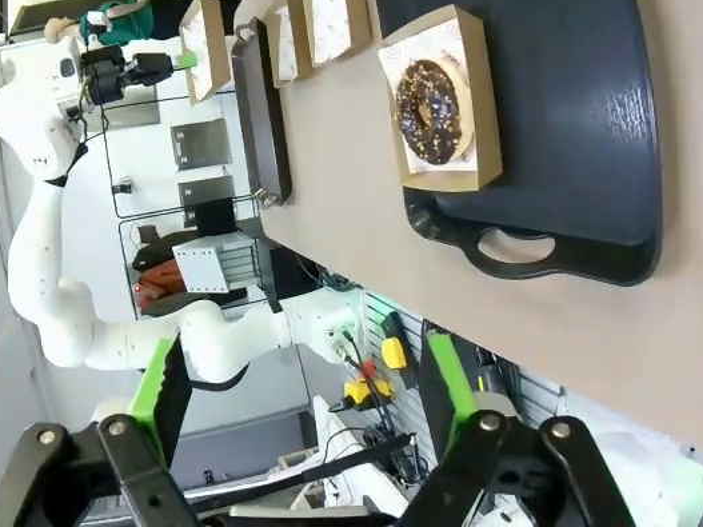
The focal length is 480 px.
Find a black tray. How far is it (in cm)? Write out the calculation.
Location: (271, 154)
Edges: (247, 24), (274, 203)
Apparent size = √((274 − 247)² + (203 − 24)²) = 181 px
Real size ≈ 41.0 cm
Distance = focal length × real size / apparent size = 480 × 41.0 / 181 = 108.7 cm
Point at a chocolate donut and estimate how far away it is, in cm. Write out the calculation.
Location: (428, 110)
Edges: (421, 60), (435, 164)
Apparent size = √((435 − 421)² + (164 − 60)²) = 105 px
Real size ≈ 9.2 cm
Distance = focal length × real size / apparent size = 480 × 9.2 / 105 = 42.1 cm
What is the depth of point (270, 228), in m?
1.178
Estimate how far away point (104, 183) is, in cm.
400.3
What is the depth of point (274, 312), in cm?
108.2
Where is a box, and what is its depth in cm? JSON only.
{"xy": [443, 43], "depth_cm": 36.3}
